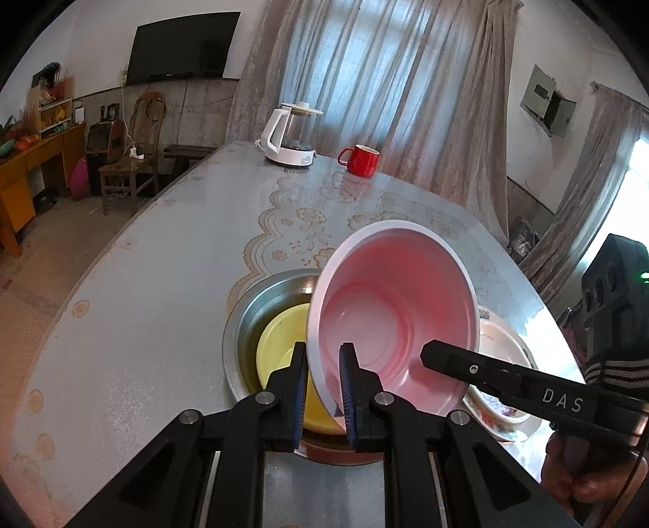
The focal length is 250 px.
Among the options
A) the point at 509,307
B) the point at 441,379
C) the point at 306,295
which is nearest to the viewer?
the point at 441,379

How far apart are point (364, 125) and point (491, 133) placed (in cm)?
105.5

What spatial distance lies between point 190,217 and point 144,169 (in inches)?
84.90

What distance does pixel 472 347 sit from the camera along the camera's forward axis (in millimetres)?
137

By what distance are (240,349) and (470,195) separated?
2065 millimetres

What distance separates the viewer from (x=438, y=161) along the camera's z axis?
163.8 cm

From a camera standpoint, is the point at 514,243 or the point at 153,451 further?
the point at 514,243

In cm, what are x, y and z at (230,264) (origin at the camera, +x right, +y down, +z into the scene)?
(-11.6, -2.4, 29.7)

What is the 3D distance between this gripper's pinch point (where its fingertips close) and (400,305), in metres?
0.07

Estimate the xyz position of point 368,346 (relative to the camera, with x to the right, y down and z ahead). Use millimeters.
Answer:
(30, 42, 160)

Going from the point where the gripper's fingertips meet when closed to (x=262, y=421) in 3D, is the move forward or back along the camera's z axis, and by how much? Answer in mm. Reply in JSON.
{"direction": "back", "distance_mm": 61}

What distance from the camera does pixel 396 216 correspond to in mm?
564

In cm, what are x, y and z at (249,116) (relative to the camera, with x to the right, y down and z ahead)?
(-56.3, -127.9, 154.1)

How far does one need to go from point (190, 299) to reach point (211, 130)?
2.07 metres

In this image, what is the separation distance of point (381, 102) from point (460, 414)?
2008 millimetres

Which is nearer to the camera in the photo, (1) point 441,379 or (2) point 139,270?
(1) point 441,379

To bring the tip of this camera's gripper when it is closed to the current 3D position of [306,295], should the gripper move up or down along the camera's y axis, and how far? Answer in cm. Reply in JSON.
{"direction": "up", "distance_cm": 2.3}

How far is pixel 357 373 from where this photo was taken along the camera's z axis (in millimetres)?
94

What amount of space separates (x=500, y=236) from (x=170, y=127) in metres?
3.12

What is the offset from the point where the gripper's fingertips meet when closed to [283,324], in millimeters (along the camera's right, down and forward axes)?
(-33, 0, 78)

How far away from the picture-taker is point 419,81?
1286 mm

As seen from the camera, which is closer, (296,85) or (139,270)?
(139,270)

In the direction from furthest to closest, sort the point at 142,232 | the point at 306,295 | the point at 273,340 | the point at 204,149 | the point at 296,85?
the point at 204,149 → the point at 296,85 → the point at 142,232 → the point at 306,295 → the point at 273,340

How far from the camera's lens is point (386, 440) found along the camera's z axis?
6.2 cm

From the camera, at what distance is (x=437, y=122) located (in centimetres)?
145.4

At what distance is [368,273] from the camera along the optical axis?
0.16m

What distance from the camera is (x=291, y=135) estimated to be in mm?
576
